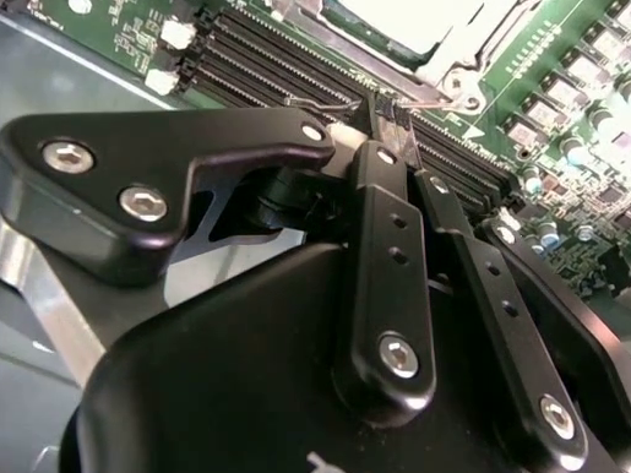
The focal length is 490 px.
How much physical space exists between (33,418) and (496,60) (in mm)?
177

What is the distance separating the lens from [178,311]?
0.070 meters

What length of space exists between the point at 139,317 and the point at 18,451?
0.057m

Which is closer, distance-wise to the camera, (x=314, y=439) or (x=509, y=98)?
(x=314, y=439)

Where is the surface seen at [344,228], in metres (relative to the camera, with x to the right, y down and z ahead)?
(0.007, -0.002, 0.106)

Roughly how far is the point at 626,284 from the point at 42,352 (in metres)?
0.217

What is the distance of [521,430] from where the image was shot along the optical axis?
70 mm

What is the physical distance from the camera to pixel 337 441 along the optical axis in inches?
2.46

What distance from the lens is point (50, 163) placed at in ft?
0.238

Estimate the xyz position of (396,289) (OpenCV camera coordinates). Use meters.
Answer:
(0.014, 0.009, 0.081)

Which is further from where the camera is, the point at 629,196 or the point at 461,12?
the point at 629,196

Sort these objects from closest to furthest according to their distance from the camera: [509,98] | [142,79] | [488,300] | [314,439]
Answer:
1. [314,439]
2. [488,300]
3. [509,98]
4. [142,79]

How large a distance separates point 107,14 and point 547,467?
201mm

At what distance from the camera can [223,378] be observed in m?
0.063

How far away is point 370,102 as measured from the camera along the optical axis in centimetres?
15.6

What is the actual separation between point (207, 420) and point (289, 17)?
0.500 ft

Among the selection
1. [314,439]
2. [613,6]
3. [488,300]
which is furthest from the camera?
[613,6]

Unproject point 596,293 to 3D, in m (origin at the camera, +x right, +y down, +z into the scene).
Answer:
(0.139, 0.028, 0.233)

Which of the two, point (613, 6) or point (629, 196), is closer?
point (613, 6)

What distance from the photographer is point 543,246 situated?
0.713 feet

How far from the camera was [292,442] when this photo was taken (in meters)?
0.060

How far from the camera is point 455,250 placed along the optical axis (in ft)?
0.346

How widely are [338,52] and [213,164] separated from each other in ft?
0.350
